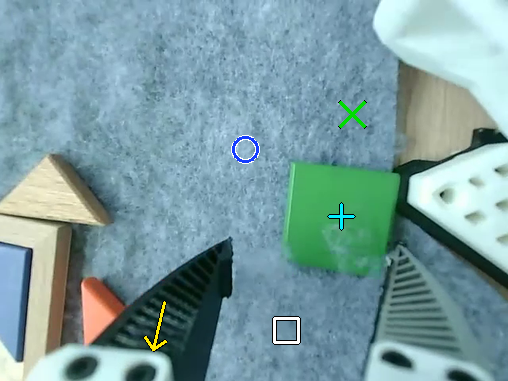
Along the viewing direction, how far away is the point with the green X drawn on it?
11.6 cm
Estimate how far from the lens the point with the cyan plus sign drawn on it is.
11.7 cm
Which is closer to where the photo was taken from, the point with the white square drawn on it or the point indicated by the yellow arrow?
The point indicated by the yellow arrow
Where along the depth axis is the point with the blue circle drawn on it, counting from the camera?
12.4 cm
